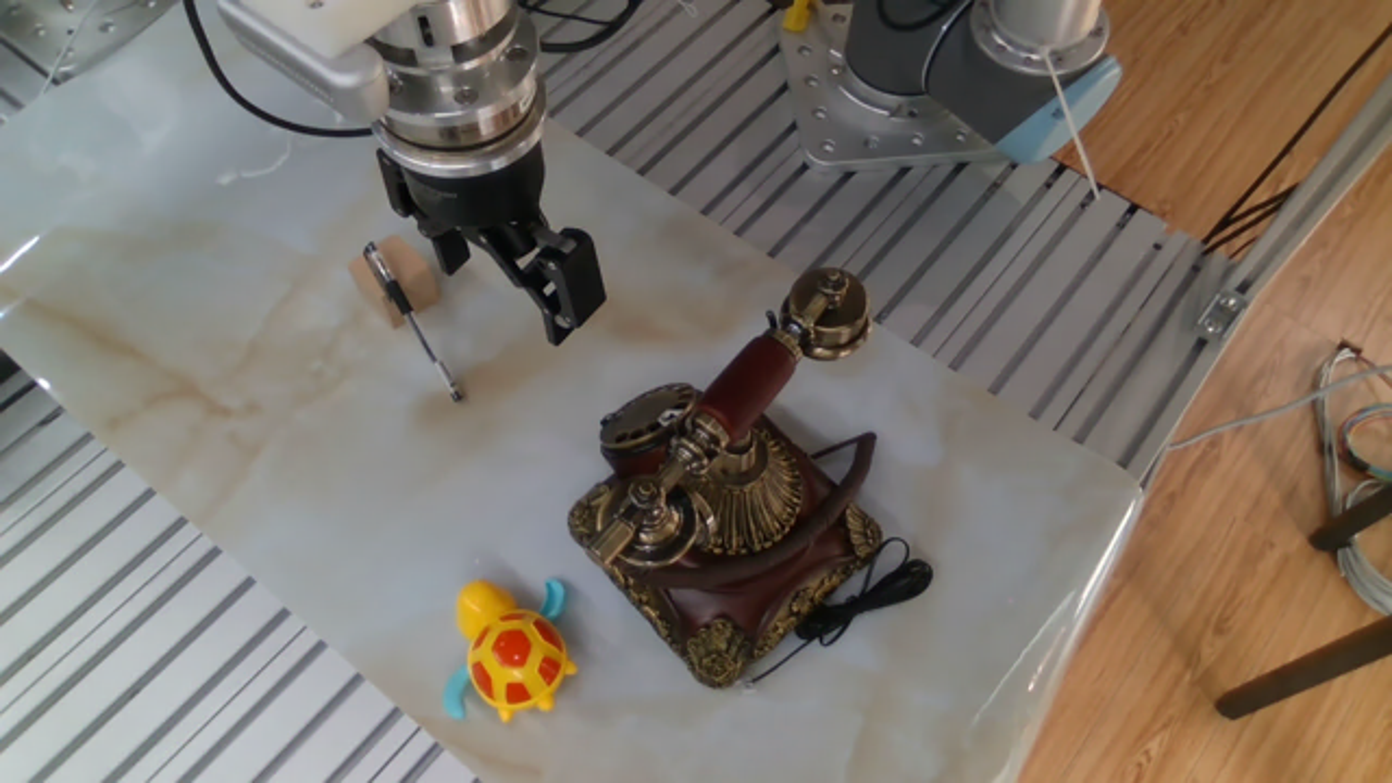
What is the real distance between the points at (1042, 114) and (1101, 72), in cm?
5.6
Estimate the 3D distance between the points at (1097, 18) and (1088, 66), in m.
0.05
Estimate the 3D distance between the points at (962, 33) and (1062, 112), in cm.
11.6
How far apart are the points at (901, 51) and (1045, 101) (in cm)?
15.0
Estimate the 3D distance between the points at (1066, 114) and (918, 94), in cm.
18.0
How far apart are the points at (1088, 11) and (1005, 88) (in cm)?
9.2
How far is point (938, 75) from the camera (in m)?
0.91
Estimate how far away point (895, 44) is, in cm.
93.4
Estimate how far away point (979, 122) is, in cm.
90.5
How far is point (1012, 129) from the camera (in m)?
0.88
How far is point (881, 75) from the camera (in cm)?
97.7
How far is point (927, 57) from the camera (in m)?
0.91
